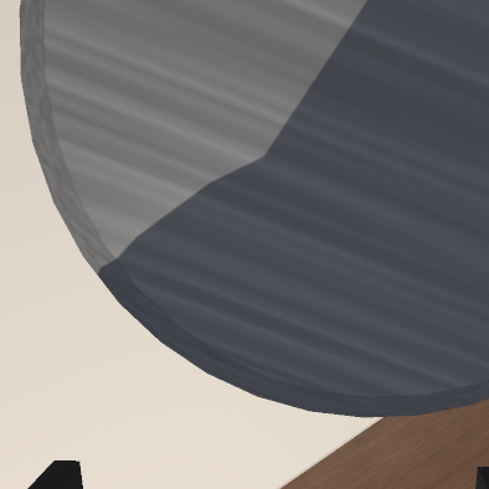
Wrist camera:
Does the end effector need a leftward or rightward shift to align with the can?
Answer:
right
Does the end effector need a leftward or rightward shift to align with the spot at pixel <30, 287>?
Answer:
left
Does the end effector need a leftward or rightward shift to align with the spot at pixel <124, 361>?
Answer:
left
